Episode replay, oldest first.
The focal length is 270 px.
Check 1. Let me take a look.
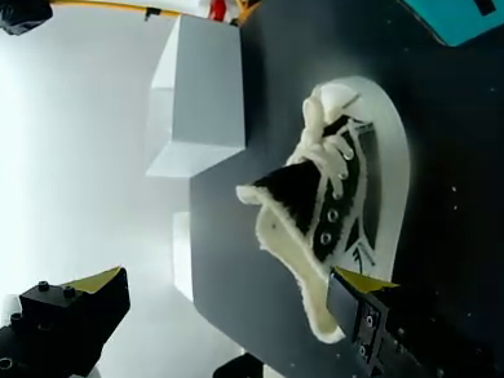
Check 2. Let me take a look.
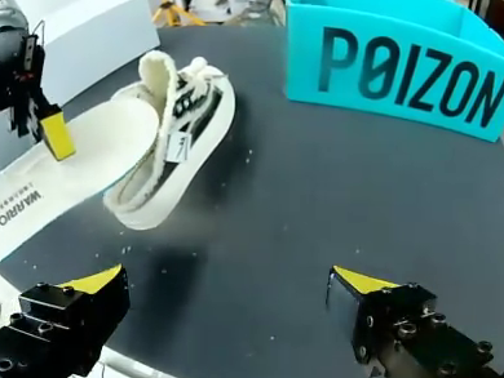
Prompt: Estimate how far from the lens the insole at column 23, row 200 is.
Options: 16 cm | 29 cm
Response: 16 cm

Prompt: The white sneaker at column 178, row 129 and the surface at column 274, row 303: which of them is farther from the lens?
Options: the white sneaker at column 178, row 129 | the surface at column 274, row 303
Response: the white sneaker at column 178, row 129

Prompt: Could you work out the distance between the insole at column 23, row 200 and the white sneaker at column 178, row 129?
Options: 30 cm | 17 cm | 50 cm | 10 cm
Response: 17 cm

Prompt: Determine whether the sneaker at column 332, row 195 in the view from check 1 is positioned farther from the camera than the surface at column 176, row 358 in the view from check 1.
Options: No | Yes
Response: No

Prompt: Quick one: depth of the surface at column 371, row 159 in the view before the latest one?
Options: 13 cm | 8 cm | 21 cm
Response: 21 cm

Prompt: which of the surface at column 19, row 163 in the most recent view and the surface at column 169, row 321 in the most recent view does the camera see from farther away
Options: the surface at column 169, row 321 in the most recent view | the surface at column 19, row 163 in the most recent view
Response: the surface at column 169, row 321 in the most recent view

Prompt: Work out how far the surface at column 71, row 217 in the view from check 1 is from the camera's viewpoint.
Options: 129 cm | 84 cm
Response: 129 cm

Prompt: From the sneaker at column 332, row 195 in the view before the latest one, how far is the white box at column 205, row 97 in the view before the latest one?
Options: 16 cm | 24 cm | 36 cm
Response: 36 cm

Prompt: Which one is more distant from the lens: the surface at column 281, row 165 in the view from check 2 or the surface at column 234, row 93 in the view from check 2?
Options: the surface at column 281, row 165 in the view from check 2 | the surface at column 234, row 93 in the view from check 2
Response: the surface at column 234, row 93 in the view from check 2

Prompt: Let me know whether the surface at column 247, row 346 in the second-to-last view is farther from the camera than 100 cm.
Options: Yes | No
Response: No

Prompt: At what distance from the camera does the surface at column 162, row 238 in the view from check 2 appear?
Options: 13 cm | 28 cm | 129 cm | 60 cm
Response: 28 cm

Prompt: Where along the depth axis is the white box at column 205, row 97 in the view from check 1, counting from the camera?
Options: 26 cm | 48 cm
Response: 48 cm

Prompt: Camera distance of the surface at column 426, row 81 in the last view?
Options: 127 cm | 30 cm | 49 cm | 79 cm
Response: 30 cm

